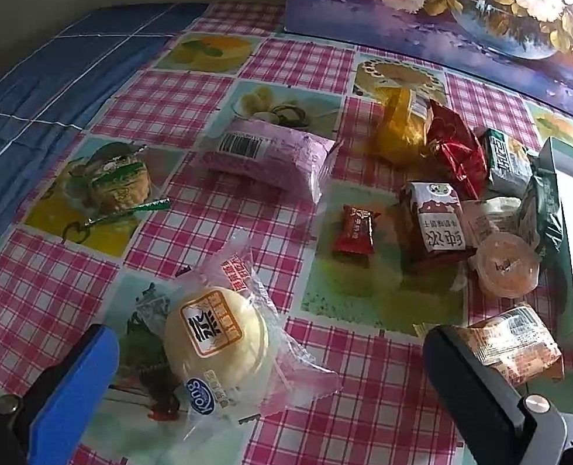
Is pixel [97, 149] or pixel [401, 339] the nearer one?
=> Pixel [401, 339].
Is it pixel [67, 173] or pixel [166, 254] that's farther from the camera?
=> Pixel [67, 173].
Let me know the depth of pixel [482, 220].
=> ~256 mm.
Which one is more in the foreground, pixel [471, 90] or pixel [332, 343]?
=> Pixel [332, 343].
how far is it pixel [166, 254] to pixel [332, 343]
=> ~131 mm.
